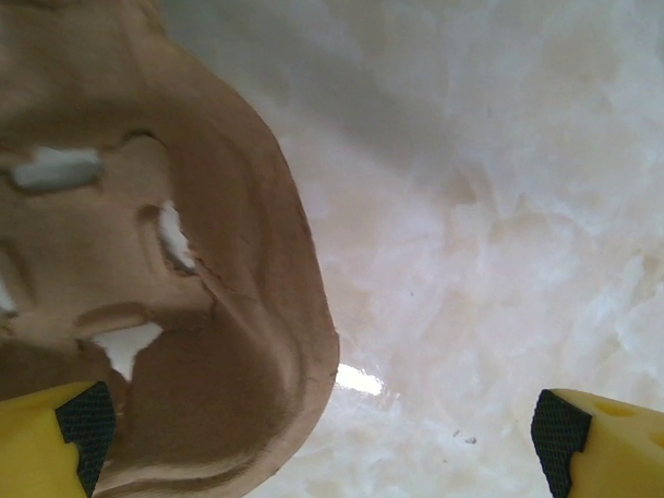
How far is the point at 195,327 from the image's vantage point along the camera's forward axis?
0.422 feet

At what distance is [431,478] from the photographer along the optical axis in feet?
0.60

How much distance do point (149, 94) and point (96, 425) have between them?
0.242 ft

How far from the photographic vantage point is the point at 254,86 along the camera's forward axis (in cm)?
11.2

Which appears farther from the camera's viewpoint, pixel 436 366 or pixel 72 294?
pixel 436 366

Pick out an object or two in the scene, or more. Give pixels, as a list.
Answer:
- brown pulp carrier [196,258]

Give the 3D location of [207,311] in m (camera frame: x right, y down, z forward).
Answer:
(-0.037, 0.019, 0.128)

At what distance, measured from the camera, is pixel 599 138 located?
147 mm

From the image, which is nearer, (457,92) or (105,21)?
(105,21)

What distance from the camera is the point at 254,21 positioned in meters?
0.11

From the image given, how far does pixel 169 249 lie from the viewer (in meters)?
0.12

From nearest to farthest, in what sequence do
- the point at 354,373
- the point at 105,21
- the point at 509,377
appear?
1. the point at 105,21
2. the point at 354,373
3. the point at 509,377

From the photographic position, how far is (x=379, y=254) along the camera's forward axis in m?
0.14

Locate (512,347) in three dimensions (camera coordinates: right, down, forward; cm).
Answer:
(7.1, 3.9, 17.0)

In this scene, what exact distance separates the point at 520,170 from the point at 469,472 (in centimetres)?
13.3

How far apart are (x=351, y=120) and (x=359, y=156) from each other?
0.01 m

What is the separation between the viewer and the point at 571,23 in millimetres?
130

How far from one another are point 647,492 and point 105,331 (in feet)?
0.42
